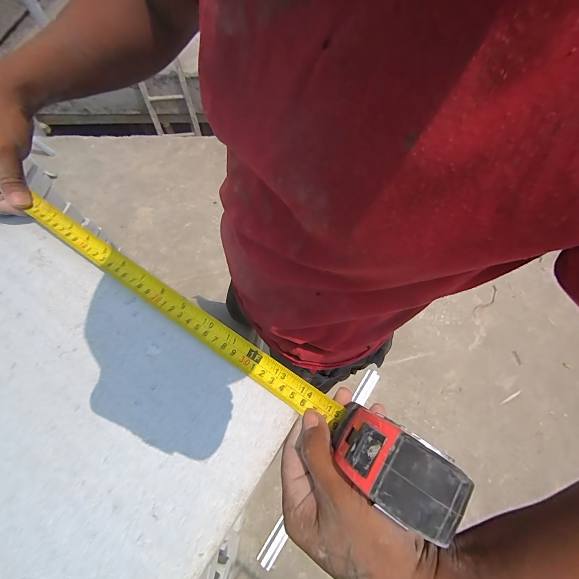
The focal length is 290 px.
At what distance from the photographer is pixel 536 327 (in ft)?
4.492

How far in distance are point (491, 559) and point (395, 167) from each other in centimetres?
21.5

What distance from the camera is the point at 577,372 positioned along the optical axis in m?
1.269

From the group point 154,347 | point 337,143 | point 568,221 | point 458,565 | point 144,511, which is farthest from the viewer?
point 154,347

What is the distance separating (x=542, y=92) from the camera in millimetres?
91

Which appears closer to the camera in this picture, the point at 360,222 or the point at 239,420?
the point at 360,222

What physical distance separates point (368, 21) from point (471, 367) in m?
1.440

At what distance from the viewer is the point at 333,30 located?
12.1cm

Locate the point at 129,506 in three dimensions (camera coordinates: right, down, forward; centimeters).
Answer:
(-10.8, 14.6, 19.8)

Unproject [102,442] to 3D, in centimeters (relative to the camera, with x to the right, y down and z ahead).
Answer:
(-13.8, 11.3, 21.6)

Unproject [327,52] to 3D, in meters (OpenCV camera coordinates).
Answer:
(0.016, -0.102, 0.126)

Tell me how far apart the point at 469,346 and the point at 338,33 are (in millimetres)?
1462

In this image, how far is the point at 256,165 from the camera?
19.2cm

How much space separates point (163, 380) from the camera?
23.8cm

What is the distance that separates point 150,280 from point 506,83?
0.269m

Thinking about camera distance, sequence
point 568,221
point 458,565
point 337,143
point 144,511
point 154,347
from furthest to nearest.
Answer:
point 154,347, point 144,511, point 458,565, point 337,143, point 568,221

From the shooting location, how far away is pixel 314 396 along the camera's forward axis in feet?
0.758

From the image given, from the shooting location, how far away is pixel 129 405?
0.748 ft

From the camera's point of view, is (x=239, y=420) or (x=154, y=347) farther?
(x=154, y=347)

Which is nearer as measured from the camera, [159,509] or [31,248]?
[159,509]

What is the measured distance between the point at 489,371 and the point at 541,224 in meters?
1.419

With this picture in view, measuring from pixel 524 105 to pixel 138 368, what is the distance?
279mm

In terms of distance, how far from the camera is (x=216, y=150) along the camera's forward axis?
77.17 inches
